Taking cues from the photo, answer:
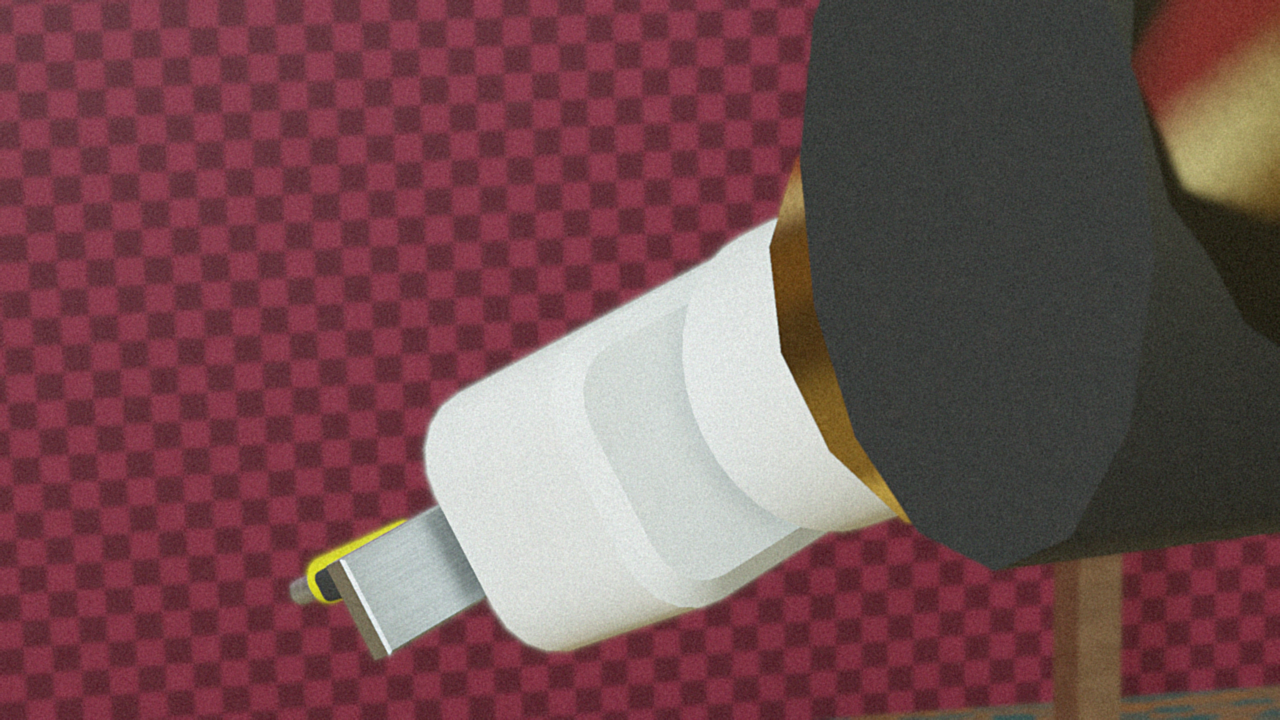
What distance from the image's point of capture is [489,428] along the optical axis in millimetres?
478

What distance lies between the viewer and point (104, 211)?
152.12 inches

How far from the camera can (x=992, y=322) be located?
37.5 centimetres

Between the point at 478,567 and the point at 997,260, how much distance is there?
5.81 inches

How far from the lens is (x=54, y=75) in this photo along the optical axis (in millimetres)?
3820

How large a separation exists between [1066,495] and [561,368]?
12.2cm

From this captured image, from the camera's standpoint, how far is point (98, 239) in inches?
152.34

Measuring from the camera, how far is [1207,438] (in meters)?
0.354

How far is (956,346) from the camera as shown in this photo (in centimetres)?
38.5

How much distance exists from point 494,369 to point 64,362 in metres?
0.568

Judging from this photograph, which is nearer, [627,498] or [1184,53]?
[1184,53]

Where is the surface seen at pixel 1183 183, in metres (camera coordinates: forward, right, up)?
(0.333, 0.061, 0.020)

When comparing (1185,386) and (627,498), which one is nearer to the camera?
(1185,386)

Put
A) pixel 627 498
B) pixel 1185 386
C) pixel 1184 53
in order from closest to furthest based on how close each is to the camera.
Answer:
pixel 1184 53 → pixel 1185 386 → pixel 627 498

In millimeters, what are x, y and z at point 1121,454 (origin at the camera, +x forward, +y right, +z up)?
(351, 57, -11)

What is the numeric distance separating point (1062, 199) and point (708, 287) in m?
0.123

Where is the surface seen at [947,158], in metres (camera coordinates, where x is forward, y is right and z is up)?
(0.382, 0.040, 0.026)

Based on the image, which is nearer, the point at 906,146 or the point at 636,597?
the point at 906,146

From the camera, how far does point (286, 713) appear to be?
4.034 meters

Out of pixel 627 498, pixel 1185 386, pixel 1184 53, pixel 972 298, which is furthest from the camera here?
pixel 627 498

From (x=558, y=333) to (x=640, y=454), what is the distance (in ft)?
11.594

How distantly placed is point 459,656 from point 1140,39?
148.12 inches

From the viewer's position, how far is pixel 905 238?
1.297ft
